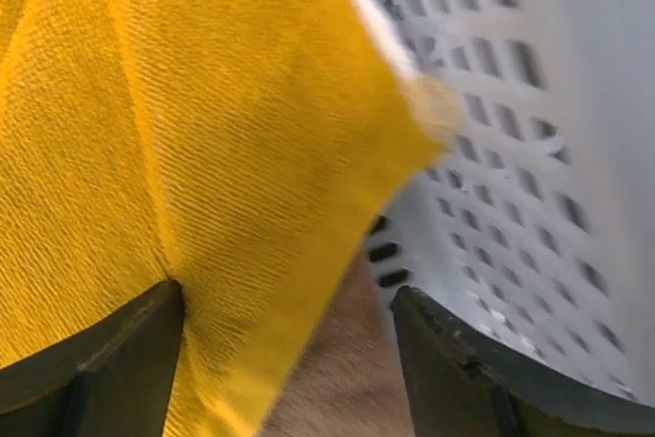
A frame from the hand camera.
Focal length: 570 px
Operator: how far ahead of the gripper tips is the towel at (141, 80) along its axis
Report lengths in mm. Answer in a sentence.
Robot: The remaining forward travel before the fingers are even with the towel at (141, 80) is 30 mm.
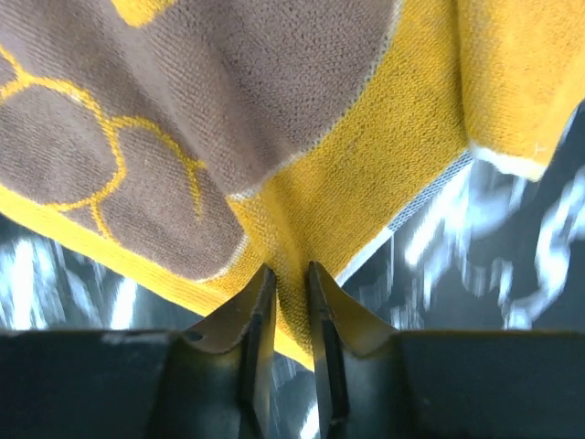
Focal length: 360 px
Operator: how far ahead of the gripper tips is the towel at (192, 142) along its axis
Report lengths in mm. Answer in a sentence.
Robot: The remaining forward travel before the fingers are even with the towel at (192, 142) is 26 mm.
